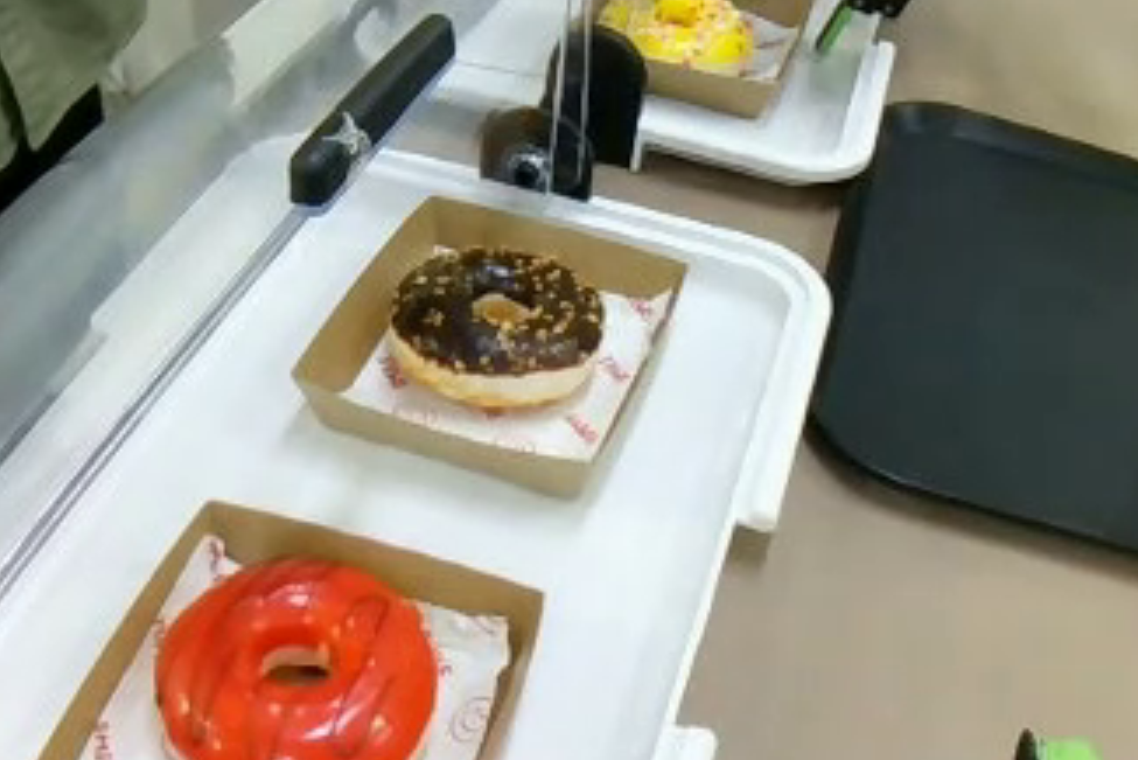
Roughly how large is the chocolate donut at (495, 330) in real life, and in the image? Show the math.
Actual span ≈ 9.4 cm
Opposite edges: (392, 315), (600, 341)
Apparent span = sqrt((600 - 392)^2 + (341 - 315)^2) = 210 px
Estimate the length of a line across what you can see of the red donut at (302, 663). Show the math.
Actual span ≈ 9.5 cm
Opposite edges: (159, 684), (435, 684)
Apparent span = 435 - 159 = 276 px
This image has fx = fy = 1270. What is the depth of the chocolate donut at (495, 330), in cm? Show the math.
Depth = focal length * actual span / apparent span = 1270 * 9.4 / 210 = 56.8 cm
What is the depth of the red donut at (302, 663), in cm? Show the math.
Depth = focal length * actual span / apparent span = 1270 * 9.5 / 276 = 43.7 cm
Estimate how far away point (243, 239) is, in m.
0.632
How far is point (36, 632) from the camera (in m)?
0.448
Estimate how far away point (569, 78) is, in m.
0.645
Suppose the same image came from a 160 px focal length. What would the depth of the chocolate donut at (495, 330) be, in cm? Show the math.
Depth = focal length * actual span / apparent span = 160 * 9.4 / 210 = 7.2 cm
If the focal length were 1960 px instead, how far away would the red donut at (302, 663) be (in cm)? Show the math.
Depth = focal length * actual span / apparent span = 1960 * 9.5 / 276 = 67.5 cm
